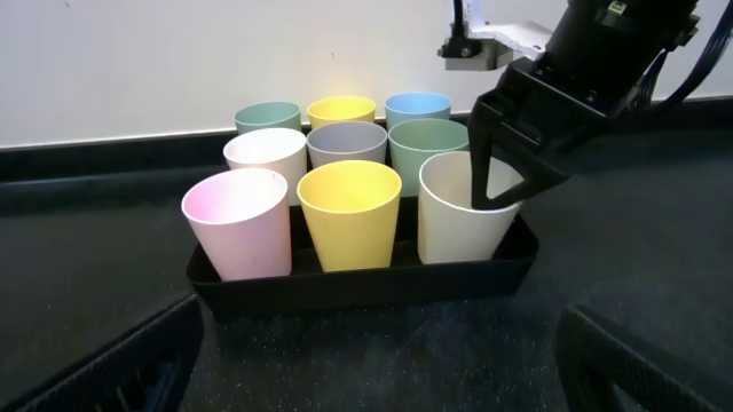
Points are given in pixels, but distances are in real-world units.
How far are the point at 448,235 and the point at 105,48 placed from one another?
439 mm

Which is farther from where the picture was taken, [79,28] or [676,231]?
[79,28]

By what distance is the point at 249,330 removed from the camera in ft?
0.89

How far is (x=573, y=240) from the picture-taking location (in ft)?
1.09

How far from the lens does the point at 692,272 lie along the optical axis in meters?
0.29

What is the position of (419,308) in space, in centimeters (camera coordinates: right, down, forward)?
(4.6, 7.6, 27.7)

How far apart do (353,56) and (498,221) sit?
0.939 feet

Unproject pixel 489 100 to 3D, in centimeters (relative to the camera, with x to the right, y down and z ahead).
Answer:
(7.8, -6.3, 21.9)

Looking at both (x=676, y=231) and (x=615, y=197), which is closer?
(x=676, y=231)

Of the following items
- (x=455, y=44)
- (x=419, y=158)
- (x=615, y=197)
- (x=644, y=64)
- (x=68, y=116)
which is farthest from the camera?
(x=68, y=116)

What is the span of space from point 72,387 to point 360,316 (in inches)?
8.92

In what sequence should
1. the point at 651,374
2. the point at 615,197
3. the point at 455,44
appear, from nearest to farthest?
the point at 651,374, the point at 455,44, the point at 615,197

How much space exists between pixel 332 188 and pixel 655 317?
0.25 m

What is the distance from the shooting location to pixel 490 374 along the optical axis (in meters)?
0.23

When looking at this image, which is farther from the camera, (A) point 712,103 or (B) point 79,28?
(A) point 712,103

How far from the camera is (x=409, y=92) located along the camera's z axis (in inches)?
18.37

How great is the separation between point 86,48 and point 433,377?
1.634 ft

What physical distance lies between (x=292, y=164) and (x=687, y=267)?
34.0cm

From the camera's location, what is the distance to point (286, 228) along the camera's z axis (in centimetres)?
27.7

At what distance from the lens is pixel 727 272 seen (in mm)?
293

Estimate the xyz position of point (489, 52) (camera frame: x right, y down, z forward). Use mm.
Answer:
(88, -104, 249)

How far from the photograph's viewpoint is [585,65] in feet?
0.65

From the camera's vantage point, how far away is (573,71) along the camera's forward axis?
7.96 inches
